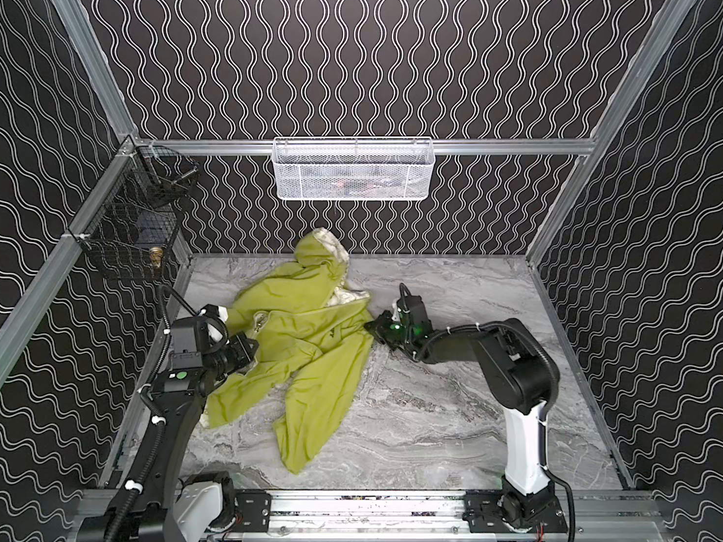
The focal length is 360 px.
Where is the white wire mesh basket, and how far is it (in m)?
(398, 173), 0.960 m
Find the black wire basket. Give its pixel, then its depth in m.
(130, 225), 0.949 m
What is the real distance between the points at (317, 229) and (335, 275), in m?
0.19
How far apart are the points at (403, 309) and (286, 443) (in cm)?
39.5
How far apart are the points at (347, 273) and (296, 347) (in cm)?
31.6
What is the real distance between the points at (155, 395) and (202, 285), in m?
0.64
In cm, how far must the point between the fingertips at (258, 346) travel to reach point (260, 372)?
12.4
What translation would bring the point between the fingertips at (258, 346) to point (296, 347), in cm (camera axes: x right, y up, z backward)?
7.3, -1.9, -11.2
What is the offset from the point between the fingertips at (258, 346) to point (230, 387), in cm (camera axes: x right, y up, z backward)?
-9.0, -11.5, -8.1
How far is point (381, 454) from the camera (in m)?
0.83
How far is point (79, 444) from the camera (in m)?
0.77
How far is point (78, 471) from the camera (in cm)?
76.5
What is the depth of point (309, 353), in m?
0.94
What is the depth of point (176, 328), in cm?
61.7
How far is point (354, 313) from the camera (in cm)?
101.1
